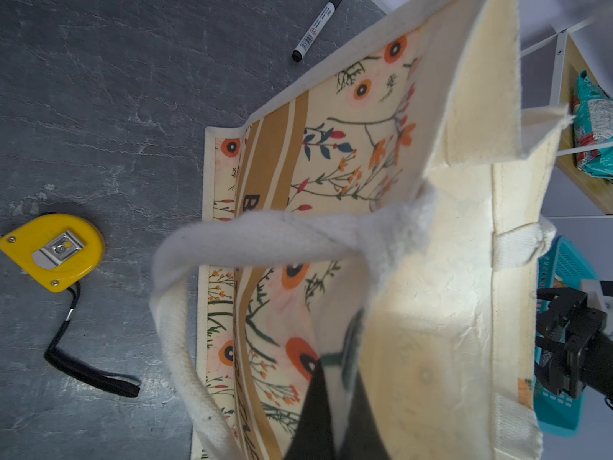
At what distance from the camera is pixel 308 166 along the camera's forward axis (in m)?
0.159

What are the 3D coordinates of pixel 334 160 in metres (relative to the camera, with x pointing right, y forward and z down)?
(0.016, 0.141, -0.036)

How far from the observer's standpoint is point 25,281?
25.5 cm

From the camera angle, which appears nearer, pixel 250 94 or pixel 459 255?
pixel 459 255

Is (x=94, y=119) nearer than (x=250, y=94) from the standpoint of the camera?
Yes

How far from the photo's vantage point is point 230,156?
12.72 inches

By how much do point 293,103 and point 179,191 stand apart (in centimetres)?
18.5

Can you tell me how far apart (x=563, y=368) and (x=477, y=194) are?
262mm

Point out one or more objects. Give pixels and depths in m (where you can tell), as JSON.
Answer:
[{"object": "marker", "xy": [316, 30], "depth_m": 0.359}, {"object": "white rope handle", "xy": [276, 239]}, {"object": "yellow tape measure", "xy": [53, 251], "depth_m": 0.243}]

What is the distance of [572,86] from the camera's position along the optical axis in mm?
376

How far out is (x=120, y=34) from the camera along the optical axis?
28.1cm

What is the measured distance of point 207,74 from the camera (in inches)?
12.35

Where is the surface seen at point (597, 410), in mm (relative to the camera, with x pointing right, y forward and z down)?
(664, 532, 385)

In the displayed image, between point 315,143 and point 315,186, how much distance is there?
0.082 ft

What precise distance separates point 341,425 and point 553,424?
2.581 ft

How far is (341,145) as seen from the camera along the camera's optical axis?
0.137 metres

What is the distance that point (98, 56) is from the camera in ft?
0.899

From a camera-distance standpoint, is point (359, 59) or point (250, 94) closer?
point (359, 59)
